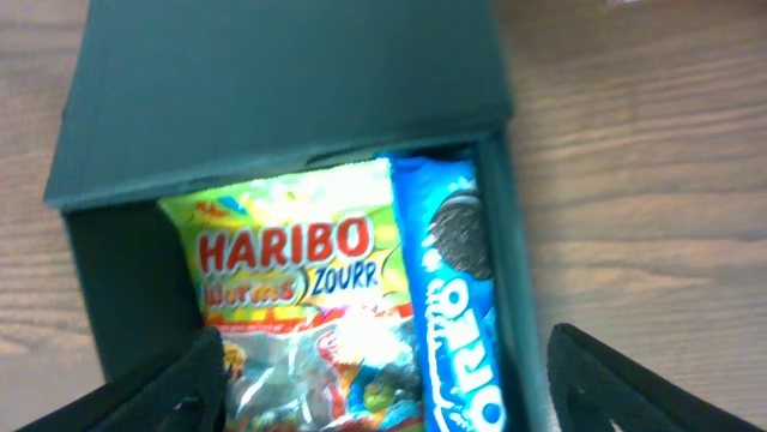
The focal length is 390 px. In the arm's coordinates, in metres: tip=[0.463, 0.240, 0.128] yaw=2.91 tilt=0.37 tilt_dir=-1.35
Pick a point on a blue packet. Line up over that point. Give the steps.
Blue packet: pixel (448, 268)
Where the gripper would land: (413, 270)
Offset right in the image ≈ 0.016 m
Offset up in the image ≈ 0.003 m
Image right, in the arm's axes = (cos(yaw), sin(yaw)) = (cos(2.91), sin(2.91)) = (-0.973, 0.230)
Image up, in the arm's axes = (-sin(yaw), cos(yaw)) = (-0.230, -0.973)
Move = offset right × image right + offset up × image up = 0.016 × (-0.973, 0.230) + 0.003 × (-0.230, -0.973) = (-0.016, 0.001) m
Target = tip + move = (0.463, 0.240) + (-0.016, 0.001) = (0.447, 0.241) m
Length of the move = √((-0.016)² + 0.001²) = 0.016 m
Already lined up (within 0.02 m)? 0.016 < 0.02, so yes
